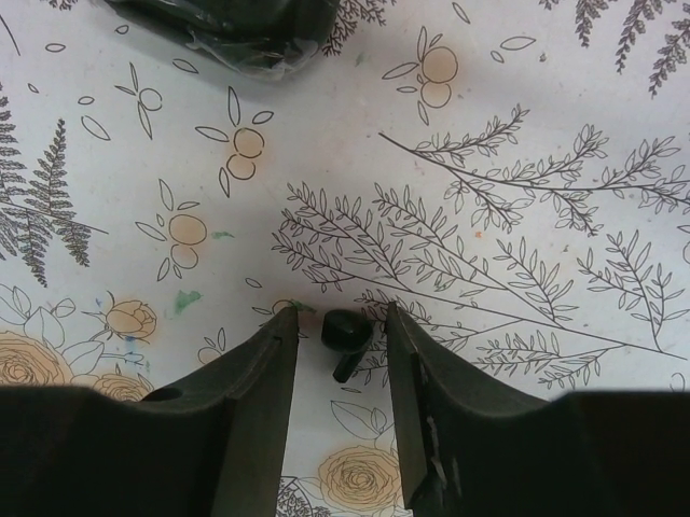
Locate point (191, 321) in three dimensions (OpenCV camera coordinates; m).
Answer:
(-0.057, 0.022, 0.156)

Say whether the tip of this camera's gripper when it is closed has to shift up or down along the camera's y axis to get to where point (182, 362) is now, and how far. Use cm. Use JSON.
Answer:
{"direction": "down", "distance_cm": 1.9}

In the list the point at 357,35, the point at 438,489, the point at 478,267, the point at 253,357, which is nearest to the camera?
the point at 438,489

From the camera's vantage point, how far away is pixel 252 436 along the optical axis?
0.259 ft

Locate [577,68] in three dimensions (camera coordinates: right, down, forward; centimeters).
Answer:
(6.6, -5.6, 12.0)

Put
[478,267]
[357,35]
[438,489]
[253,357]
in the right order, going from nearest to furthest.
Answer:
[438,489], [253,357], [357,35], [478,267]

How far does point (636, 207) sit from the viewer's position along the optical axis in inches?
5.27

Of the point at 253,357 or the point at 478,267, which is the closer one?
the point at 253,357

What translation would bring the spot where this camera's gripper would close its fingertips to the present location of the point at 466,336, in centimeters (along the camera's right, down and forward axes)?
(4.5, 0.8, 0.5)

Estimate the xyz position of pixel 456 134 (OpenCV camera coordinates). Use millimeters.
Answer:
(34, -39, 128)

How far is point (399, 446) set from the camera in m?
0.118

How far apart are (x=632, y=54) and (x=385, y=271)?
95 millimetres

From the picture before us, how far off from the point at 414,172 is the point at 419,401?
7.5cm

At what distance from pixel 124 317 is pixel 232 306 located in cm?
4.2

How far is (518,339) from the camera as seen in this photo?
0.154m

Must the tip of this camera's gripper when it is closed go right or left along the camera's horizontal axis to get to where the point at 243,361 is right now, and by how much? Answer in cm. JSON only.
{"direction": "left", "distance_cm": 2.2}

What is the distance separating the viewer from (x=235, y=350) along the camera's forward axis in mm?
102

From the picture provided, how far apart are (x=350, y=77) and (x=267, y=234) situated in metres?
0.056

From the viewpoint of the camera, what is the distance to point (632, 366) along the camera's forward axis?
0.157 meters

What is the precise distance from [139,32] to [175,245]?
0.065m

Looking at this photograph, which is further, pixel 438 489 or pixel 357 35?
pixel 357 35

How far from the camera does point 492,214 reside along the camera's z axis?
0.137 meters

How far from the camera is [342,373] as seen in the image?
0.520ft

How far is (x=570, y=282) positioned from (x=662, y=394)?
12.2 centimetres

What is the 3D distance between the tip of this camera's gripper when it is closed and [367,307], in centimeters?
1.0

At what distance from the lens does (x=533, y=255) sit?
142 mm
